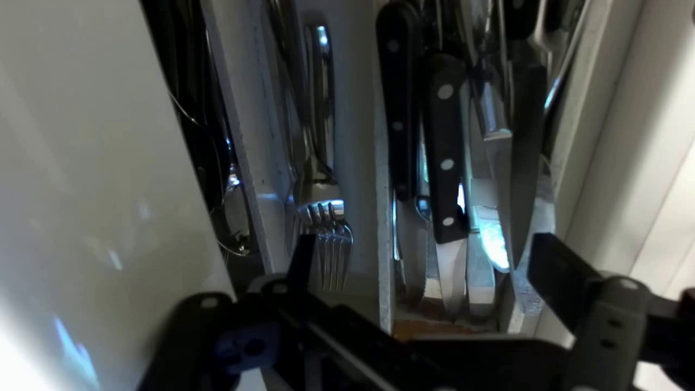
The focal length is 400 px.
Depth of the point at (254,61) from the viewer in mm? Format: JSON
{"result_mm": 221}
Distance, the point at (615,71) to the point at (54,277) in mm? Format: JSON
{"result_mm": 224}
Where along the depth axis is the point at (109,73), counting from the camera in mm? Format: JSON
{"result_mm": 80}
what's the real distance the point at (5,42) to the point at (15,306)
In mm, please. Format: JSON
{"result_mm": 47}
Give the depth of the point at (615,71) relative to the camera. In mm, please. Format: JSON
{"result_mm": 186}
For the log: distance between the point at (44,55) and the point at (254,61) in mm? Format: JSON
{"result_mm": 162}
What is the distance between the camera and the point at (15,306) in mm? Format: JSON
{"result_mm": 74}
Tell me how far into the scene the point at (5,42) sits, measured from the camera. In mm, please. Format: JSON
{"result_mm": 61}
